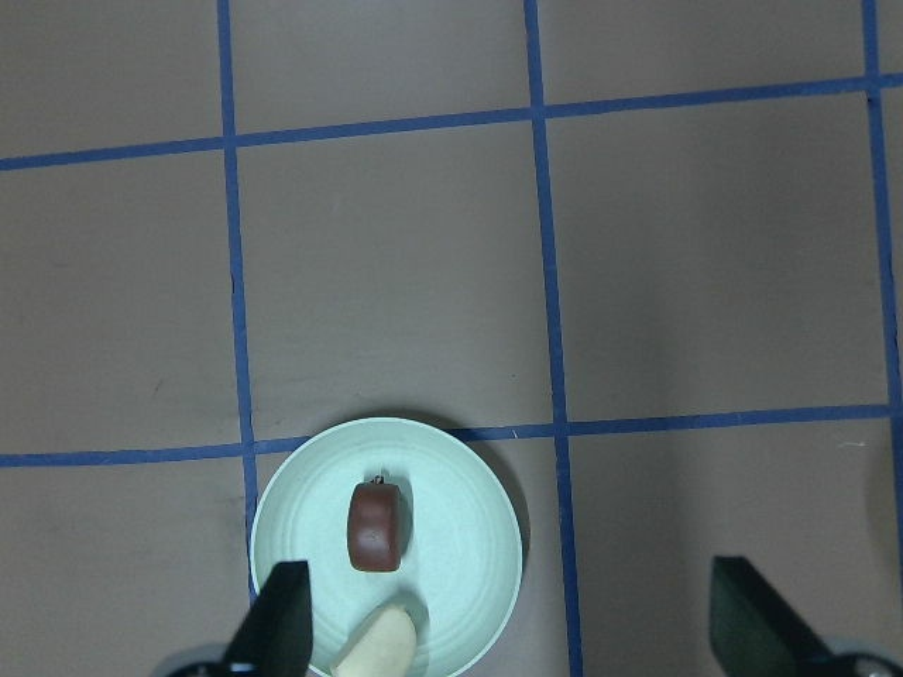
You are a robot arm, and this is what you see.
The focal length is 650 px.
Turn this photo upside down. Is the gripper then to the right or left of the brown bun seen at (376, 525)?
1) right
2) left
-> 2
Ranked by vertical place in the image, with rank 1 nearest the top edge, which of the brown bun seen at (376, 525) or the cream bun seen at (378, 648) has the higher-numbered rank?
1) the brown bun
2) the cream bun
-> 2
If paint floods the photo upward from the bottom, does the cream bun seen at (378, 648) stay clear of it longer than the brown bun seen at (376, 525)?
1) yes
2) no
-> 2
